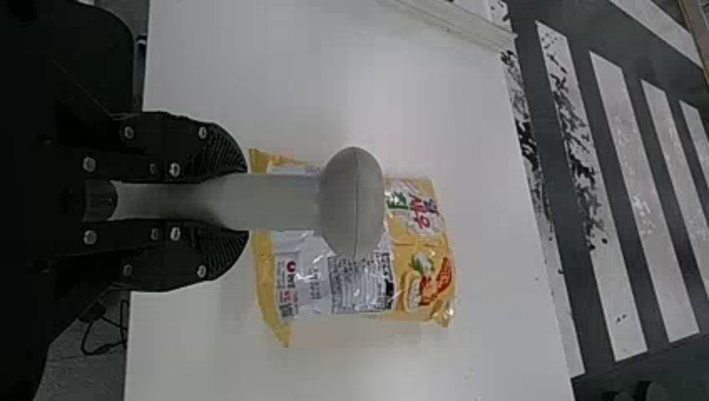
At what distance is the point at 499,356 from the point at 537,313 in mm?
116

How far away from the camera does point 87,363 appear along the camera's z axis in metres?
0.85

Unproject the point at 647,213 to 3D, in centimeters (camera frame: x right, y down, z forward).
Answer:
(217.5, 10.7, 272.0)

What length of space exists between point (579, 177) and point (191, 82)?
8.162 feet

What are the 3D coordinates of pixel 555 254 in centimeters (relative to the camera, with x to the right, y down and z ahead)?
(105.7, 30.2, 195.1)

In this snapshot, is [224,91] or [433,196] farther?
[433,196]

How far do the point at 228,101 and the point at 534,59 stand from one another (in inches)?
99.45

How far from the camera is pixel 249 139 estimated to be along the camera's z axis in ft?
1.29

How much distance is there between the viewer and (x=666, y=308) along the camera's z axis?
2486 millimetres

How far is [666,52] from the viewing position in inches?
161.63

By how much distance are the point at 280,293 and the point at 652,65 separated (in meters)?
4.84

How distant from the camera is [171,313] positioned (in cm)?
31.0

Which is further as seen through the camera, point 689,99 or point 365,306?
point 689,99

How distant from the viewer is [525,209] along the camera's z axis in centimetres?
62.2

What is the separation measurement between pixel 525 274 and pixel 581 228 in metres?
1.91

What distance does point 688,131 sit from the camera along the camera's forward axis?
380.7 cm

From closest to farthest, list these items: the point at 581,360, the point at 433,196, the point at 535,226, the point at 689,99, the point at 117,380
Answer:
the point at 433,196
the point at 535,226
the point at 117,380
the point at 581,360
the point at 689,99

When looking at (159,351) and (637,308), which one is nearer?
(159,351)

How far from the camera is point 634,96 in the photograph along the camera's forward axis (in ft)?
10.58

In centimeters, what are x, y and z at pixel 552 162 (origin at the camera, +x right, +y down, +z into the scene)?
(115.8, -21.8, 217.6)

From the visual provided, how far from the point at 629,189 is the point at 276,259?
3122mm

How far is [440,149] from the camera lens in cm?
54.9

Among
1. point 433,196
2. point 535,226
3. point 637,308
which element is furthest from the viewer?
point 637,308
